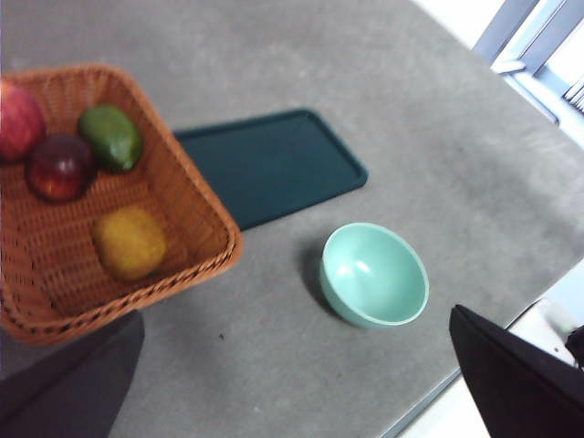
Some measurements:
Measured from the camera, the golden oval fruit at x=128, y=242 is 36.0 cm away.
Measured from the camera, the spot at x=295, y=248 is 48.6 cm away.
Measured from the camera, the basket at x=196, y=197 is 41.1 cm away.
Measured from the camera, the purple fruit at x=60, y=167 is 37.4 cm away.
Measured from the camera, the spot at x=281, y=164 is 55.5 cm away.
